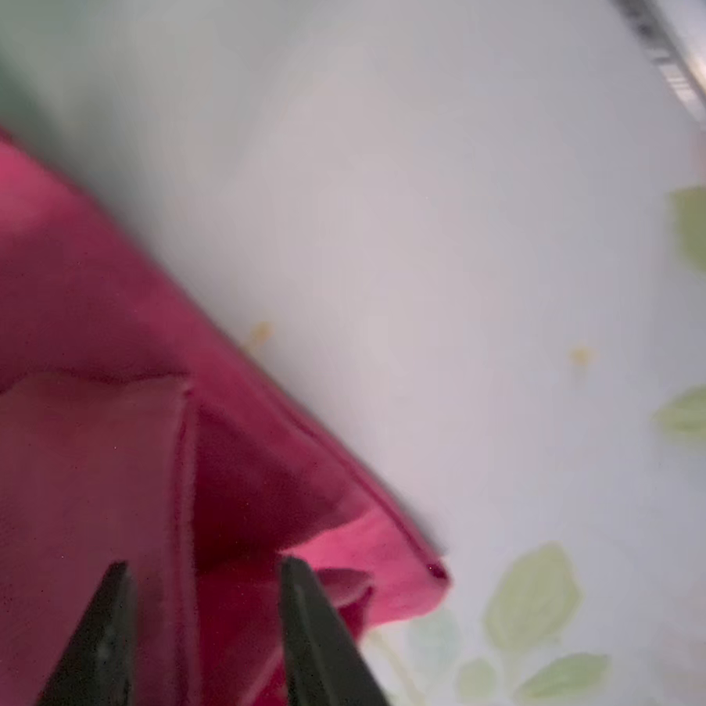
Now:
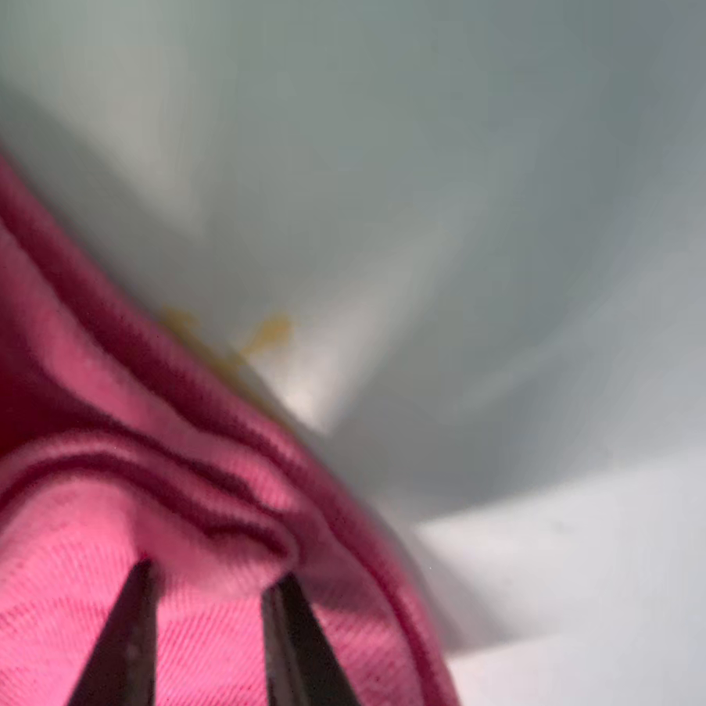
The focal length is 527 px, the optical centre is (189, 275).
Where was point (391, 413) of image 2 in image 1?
[315, 352]
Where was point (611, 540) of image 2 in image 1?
[420, 392]
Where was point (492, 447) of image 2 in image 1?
[360, 357]
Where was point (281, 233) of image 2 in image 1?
[256, 275]
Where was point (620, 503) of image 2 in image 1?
[417, 370]
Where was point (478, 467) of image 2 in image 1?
[357, 370]
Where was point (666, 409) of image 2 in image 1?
[418, 320]
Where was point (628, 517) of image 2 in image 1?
[422, 377]
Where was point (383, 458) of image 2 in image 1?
[316, 378]
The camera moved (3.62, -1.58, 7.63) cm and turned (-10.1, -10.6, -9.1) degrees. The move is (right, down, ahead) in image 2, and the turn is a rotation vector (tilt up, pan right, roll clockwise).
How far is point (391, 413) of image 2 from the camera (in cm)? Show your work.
Match in image 1: (315, 352)
Lens distortion: small, but non-square pixels can throw off triangulation
Depth by eye ≈ 7.3 cm
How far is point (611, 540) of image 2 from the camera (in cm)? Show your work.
Match in image 1: (420, 392)
Lens distortion: small, but non-square pixels can throw off triangulation
Depth by eye ≈ 7.4 cm
